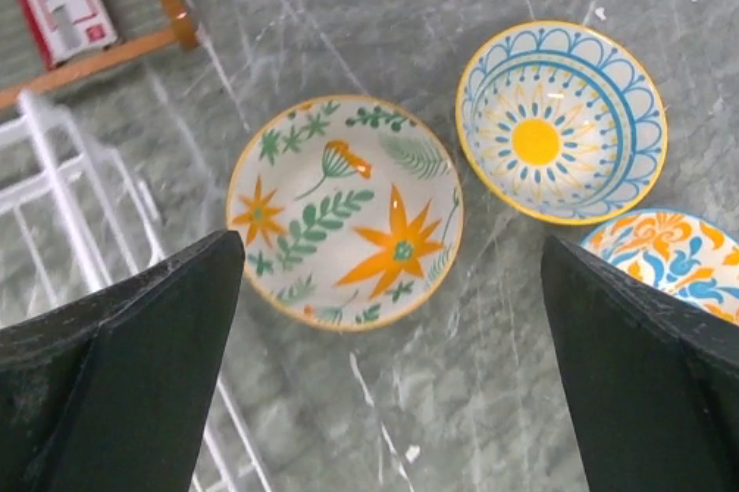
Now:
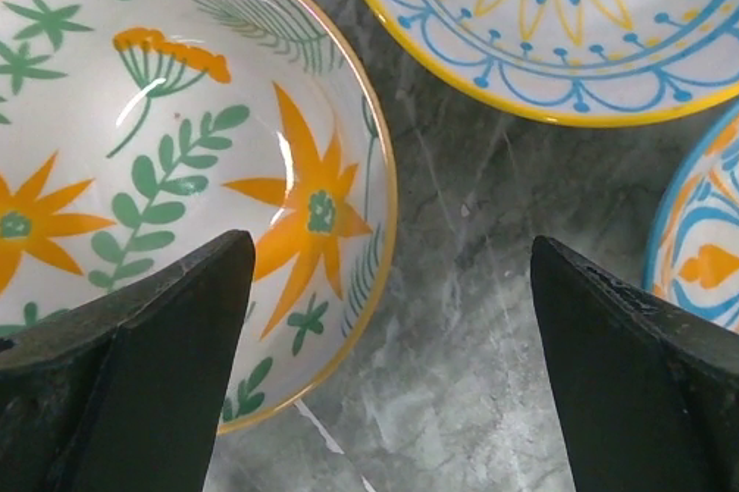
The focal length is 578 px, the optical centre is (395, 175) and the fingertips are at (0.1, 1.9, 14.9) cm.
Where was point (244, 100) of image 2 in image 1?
[373, 189]
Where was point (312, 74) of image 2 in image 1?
[424, 178]
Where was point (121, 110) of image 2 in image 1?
[311, 178]
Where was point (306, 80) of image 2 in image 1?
[416, 182]
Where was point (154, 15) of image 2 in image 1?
[355, 137]
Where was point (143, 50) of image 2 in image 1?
[334, 152]
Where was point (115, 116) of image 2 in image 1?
[307, 180]
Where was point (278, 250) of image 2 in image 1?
[373, 267]
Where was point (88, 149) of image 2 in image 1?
[289, 192]
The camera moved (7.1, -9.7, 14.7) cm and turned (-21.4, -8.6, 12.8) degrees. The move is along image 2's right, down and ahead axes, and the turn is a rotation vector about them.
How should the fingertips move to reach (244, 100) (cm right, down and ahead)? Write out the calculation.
In image 1: (373, 189)
Lens distortion: small
Corrected for the turn = (373, 189) rotated by (21.4, 8.6, -12.8) degrees = (440, -40)
Parallax in x = 440 - 244 = 196 px
Pixels from centre = 440 - 395 = 45 px
Depth = (focal length * move right - pixels from centre * move ahead) / parallax = (578 * 7.1 - 45 * 14.7) / 196 = (4103.8 - 661.5) / 196 = 3442.3 / 196 = 17.6 cm
Right of the camera = (x - centre x) * depth / focal length = (244 - 395) * 17.6 / 578 = -4.6 cm
Down from the camera = (y - centre y) * depth / focal length = (100 - 175) * 17.6 / 578 = -2.3 cm
Offset = (right, down, depth) - fingertips = (-4.6, -2.3, 17.6) - (0.1, 1.9, 14.9) = (-4.7, -4.2, 2.7) cm
Would the fingertips close on that exact spot? no
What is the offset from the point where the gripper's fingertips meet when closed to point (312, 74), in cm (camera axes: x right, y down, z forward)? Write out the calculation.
In image 1: (424, 178)
Lens distortion: small
Corrected for the turn = (424, 178) rotated by (21.4, 8.6, -12.8) degrees = (492, -67)
Parallax in x = 492 - 312 = 180 px
Pixels from centre = 492 - 395 = 97 px
Depth = (focal length * move right - pixels from centre * move ahead) / parallax = (578 * 7.1 - 97 * 14.7) / 180 = (4103.8 - 1425.9) / 180 = 2677.9 / 180 = 14.9 cm
Right of the camera = (x - centre x) * depth / focal length = (312 - 395) * 14.9 / 578 = -2.1 cm
Down from the camera = (y - centre y) * depth / focal length = (74 - 175) * 14.9 / 578 = -2.6 cm
Offset = (right, down, depth) - fingertips = (-2.1, -2.6, 14.9) - (0.1, 1.9, 14.9) = (-2.2, -4.5, 0.0) cm
Would the fingertips close on that exact spot? no
